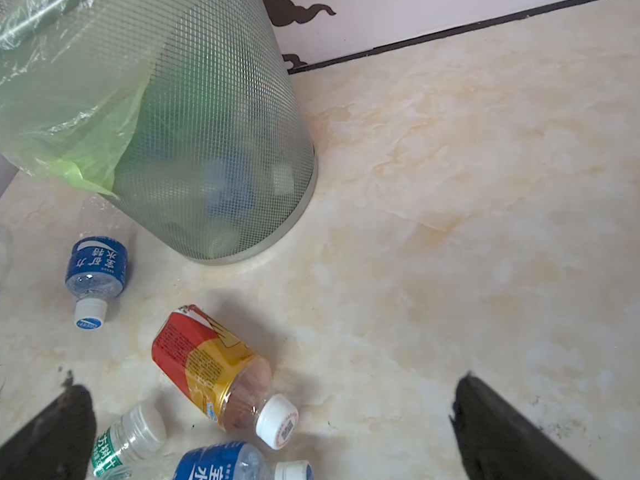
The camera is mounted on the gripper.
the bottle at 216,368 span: 0.13 m.
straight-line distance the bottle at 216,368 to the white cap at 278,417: 0.06 m.
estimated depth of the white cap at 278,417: 0.26 m.
